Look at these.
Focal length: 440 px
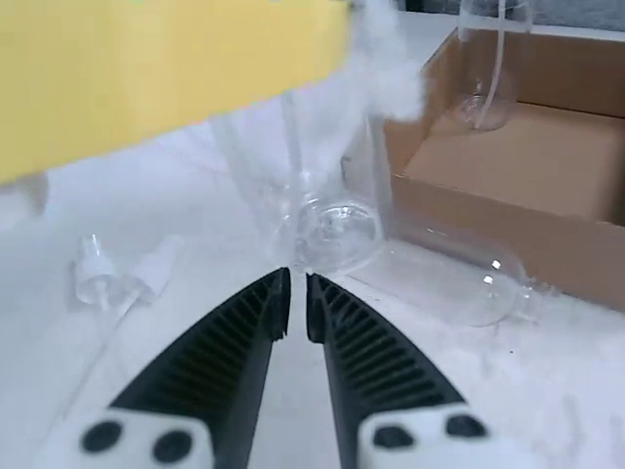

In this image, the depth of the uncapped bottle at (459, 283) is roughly 0.223 meters.
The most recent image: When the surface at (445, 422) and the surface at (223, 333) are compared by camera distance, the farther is the surface at (223, 333).
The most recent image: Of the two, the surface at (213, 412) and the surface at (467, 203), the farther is the surface at (467, 203).
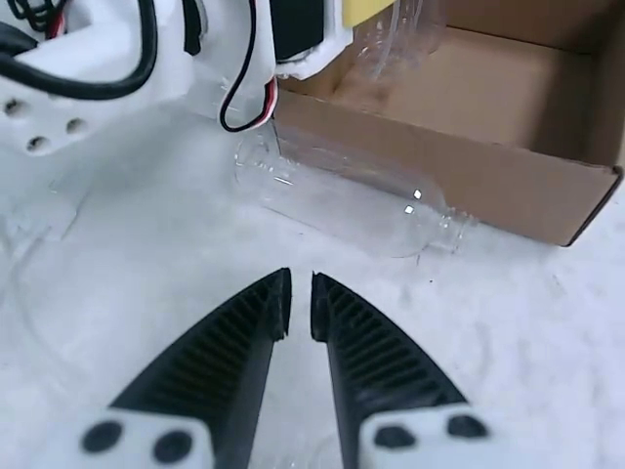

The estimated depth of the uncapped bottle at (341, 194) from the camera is 0.230 meters.
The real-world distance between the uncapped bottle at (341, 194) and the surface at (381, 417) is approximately 0.159 meters.
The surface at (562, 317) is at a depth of 0.187 meters.
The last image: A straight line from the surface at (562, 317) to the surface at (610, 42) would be 0.171 meters long.
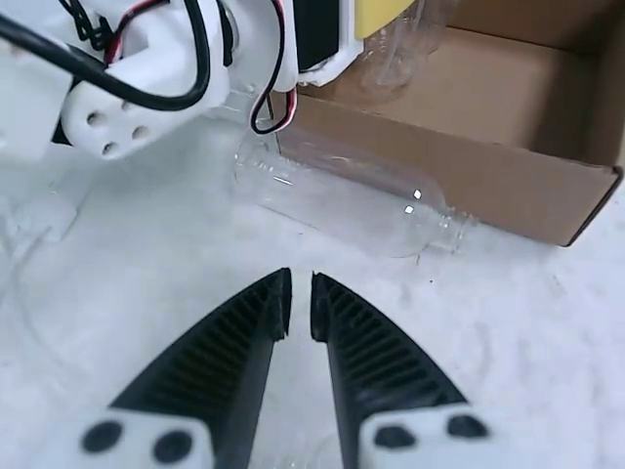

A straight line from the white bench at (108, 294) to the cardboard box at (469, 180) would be 0.172 meters long.
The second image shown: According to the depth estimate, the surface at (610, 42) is 0.252 meters from the camera.
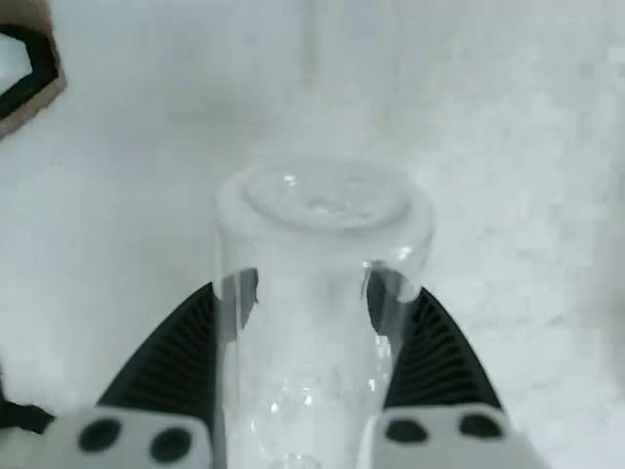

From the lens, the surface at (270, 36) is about 0.160 meters away.
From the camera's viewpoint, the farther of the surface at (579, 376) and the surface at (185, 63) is the surface at (579, 376).
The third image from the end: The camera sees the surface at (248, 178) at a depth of 0.241 meters.
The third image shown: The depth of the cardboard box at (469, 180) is 0.194 meters.
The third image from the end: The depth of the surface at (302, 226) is 0.221 meters.
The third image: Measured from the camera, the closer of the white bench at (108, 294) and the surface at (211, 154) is the white bench at (108, 294).
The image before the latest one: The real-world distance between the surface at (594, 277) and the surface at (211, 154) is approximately 0.203 meters.
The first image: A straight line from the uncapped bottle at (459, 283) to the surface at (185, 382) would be 0.165 meters long.
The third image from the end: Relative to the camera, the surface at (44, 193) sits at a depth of 0.242 meters.
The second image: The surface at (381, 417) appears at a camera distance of 0.081 meters.
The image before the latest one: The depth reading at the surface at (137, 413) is 0.080 meters.
